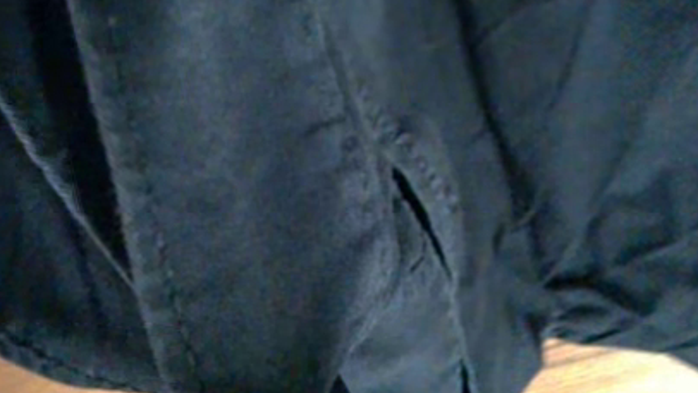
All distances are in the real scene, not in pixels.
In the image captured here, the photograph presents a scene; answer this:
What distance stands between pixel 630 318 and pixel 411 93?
6.24 inches

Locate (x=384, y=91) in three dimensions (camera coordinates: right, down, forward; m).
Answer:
(0.015, -0.048, 0.260)

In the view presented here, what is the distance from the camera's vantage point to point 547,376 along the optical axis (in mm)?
292

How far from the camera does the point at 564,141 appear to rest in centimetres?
28.0

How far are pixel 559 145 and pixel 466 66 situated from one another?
0.194ft

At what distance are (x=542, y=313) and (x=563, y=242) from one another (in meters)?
0.038

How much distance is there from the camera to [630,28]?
10.49 inches

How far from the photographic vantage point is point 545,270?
11.58 inches

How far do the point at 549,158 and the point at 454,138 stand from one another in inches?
1.88

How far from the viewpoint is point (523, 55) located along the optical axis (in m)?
0.271

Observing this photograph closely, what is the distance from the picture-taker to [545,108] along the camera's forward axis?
0.276 m

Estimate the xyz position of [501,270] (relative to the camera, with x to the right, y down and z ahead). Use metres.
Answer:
(0.076, 0.037, 0.291)

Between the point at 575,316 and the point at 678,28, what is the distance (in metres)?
0.144

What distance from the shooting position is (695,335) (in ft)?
0.960

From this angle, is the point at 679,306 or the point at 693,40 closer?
the point at 693,40

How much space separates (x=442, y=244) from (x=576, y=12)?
12.3 centimetres

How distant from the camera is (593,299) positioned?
0.293m

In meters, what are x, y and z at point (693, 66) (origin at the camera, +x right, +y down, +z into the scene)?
(0.155, -0.059, 0.267)

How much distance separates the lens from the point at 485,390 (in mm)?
297
